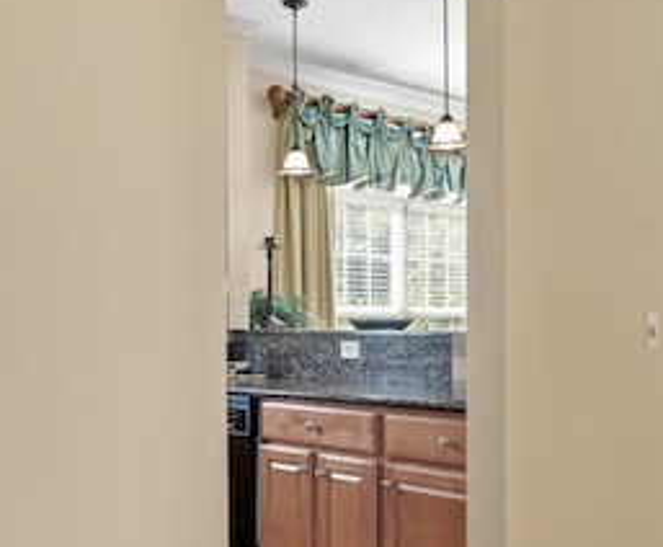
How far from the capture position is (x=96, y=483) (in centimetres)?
177

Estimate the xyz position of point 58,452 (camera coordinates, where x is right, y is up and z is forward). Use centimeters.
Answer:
(-48, -32, 172)

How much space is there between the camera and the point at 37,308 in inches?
67.2

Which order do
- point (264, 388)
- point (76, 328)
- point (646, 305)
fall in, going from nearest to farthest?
point (76, 328), point (646, 305), point (264, 388)

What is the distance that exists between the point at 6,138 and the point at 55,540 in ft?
2.29

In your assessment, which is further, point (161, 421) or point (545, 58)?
point (545, 58)

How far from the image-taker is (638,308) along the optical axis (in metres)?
3.06

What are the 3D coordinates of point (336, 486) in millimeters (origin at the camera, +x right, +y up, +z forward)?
(22, -767, 3462)

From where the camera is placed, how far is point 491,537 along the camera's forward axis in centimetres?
256

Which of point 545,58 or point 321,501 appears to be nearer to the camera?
point 545,58

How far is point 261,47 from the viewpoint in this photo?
18.7 feet

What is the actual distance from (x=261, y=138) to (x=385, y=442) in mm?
2966

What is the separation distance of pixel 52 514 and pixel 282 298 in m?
3.94

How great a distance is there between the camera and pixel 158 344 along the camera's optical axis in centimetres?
186

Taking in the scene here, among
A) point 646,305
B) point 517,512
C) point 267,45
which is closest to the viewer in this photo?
point 517,512

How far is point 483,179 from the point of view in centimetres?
263

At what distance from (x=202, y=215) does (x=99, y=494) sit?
56 centimetres

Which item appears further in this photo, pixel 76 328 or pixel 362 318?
pixel 362 318

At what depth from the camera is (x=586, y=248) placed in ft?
9.37

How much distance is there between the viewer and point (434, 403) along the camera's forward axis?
10.1ft

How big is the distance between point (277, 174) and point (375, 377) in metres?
2.12

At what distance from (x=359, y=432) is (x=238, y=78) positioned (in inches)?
107

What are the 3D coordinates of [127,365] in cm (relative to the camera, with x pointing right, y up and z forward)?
(-37, -17, 181)
